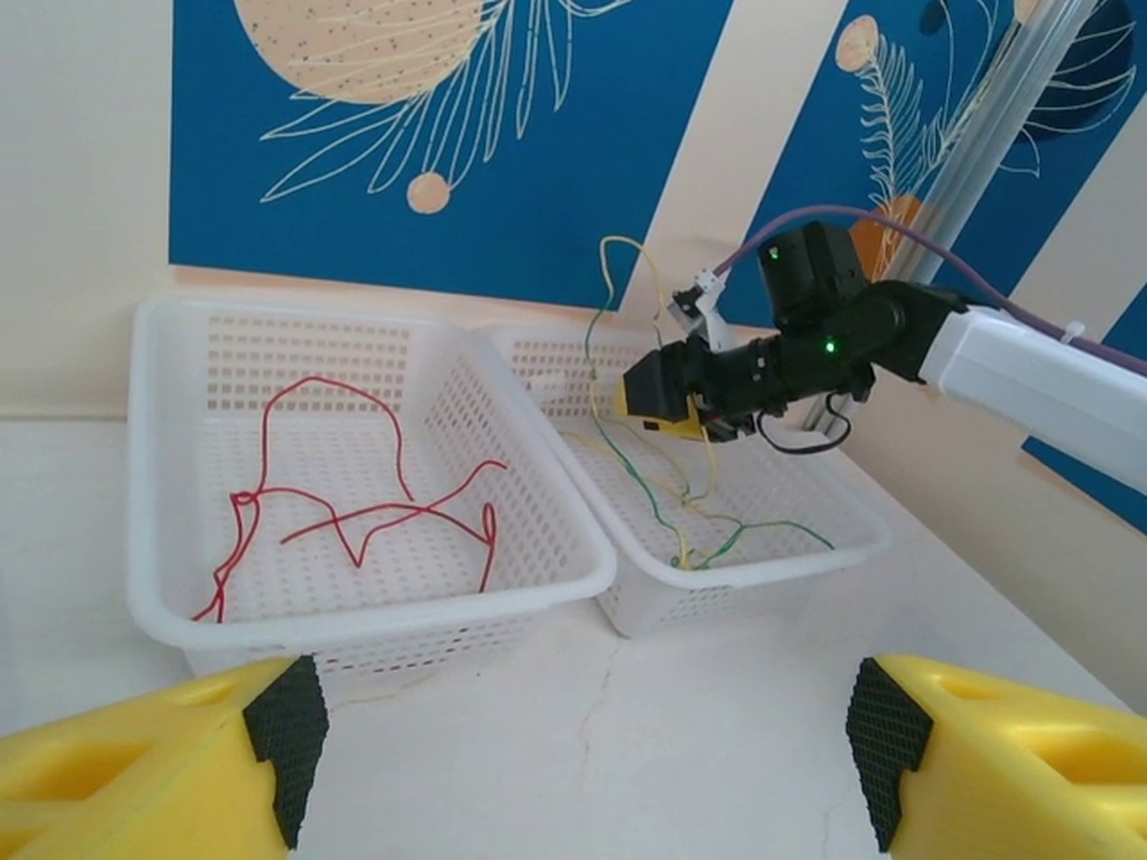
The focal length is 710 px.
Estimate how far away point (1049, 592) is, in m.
0.758
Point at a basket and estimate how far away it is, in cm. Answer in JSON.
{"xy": [407, 613], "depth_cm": 35.3}
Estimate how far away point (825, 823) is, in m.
0.450
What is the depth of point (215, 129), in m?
0.495
